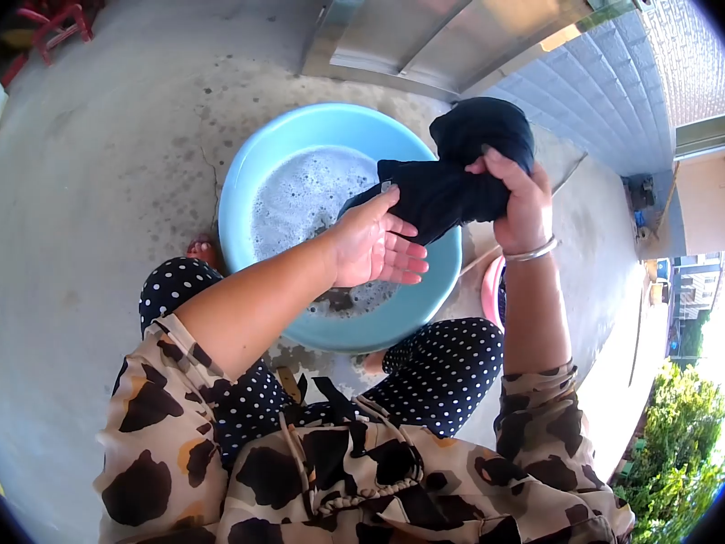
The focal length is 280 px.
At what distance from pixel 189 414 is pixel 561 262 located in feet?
4.809

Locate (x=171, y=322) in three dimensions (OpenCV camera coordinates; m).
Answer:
(-0.150, 0.041, 0.181)

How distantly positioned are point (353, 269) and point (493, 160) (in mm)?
174

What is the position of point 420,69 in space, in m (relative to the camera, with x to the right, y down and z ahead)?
(0.216, -0.743, 0.813)

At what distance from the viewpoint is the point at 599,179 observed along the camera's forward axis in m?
1.564

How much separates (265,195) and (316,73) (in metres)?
0.478

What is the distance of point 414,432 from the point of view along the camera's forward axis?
211 mm

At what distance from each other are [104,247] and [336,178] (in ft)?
2.162

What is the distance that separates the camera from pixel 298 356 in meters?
0.702

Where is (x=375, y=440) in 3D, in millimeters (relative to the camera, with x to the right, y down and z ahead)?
(11, 145, 210)

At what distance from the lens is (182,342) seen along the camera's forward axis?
17.5 cm

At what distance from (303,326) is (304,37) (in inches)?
35.36

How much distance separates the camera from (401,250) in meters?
0.338

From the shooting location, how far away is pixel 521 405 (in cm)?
24.5

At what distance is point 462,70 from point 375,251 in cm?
98.4

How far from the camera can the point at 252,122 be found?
674mm

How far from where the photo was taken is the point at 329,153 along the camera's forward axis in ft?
2.340

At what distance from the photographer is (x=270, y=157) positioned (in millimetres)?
566
